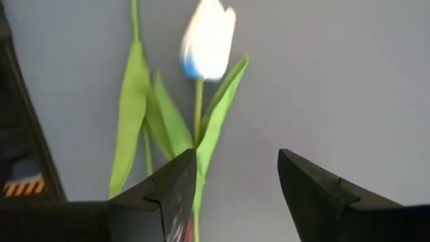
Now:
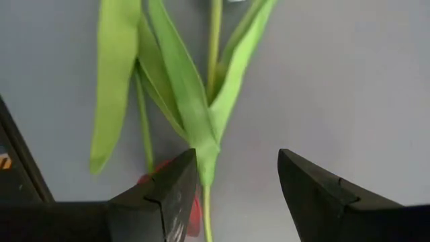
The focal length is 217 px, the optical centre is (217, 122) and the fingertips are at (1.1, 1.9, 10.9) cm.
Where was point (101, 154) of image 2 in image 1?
[118, 183]
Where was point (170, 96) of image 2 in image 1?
[168, 144]
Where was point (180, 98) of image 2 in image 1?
[175, 147]
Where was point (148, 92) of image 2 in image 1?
[153, 140]
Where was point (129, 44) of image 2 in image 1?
[140, 108]
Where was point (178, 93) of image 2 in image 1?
[173, 143]
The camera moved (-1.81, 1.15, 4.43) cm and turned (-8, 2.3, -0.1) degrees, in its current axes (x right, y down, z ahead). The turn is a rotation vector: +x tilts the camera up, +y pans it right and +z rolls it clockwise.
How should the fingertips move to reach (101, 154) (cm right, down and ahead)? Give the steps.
Match in image 1: (118, 183)
Lens distortion: small
Without the rotation = (118, 183) rotated by (8, -2.3, 0.1) degrees = (110, 152)
Disparity in x = 110 - 101 = 9 px, too small to triangulate
Depth ~ 14.6 cm
Right of the camera = (x - centre x) * depth / focal length = (101 - 217) * 14.6 / 217 = -7.8 cm
Down from the camera = (y - centre y) * depth / focal length = (154 - 122) * 14.6 / 217 = 2.2 cm
Offset = (right, down, depth) - fingertips = (-7.8, 2.2, 14.6) - (1.1, 1.9, 10.9) = (-8.9, 0.3, 3.7) cm
If I closed now, would that point be between the fingertips? no
